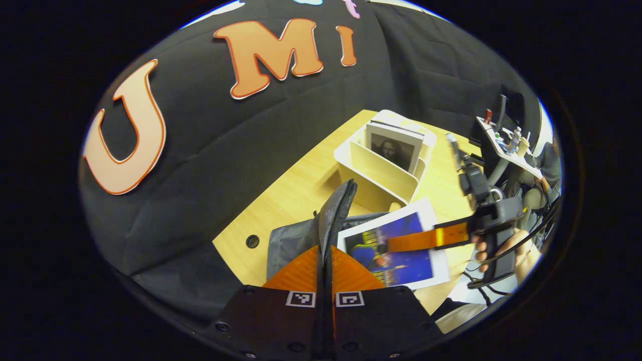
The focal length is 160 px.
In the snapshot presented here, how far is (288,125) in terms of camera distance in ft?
1.736

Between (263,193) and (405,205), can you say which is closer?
(405,205)

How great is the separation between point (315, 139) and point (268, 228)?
484 mm

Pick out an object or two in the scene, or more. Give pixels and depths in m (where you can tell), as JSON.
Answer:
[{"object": "blue-covered book", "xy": [416, 263]}, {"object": "wooden table", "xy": [301, 185], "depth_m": 0.619}, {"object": "grey schoolbag", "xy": [290, 240], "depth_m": 0.433}, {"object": "bookshelf", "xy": [381, 172], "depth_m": 0.466}, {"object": "portrait-cover book", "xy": [393, 151], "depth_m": 0.429}]

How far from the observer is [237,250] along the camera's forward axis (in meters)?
0.474

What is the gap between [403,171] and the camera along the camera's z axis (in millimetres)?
402

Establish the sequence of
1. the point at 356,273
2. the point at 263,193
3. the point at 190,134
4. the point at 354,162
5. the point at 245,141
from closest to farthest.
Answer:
the point at 356,273
the point at 190,134
the point at 245,141
the point at 354,162
the point at 263,193

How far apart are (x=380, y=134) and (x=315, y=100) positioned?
0.322 metres

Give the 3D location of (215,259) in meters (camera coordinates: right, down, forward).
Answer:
(-0.451, 0.376, 0.508)

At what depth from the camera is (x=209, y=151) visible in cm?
34.6

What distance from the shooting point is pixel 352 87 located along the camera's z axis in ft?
2.251

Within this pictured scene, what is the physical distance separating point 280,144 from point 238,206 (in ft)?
1.019

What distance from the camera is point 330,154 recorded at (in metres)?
0.702

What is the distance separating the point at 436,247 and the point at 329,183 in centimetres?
46.7

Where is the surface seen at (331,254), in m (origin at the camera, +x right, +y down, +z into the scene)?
(0.010, 0.065, 0.116)

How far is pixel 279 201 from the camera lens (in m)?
0.589

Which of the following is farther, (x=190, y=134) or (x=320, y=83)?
(x=320, y=83)

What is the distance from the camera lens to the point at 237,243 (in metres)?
0.495
